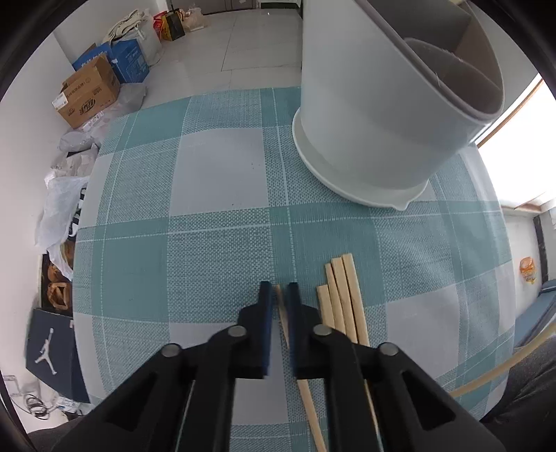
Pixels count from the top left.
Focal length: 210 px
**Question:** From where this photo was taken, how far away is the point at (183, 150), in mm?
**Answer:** 151 millimetres.

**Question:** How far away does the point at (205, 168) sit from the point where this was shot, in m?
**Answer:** 0.15 metres.

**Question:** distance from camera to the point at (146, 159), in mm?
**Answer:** 148 millimetres.

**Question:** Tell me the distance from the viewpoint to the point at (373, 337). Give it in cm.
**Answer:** 12 centimetres.

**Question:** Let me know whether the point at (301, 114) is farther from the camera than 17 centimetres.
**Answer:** Nope.

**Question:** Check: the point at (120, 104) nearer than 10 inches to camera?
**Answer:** Nope.

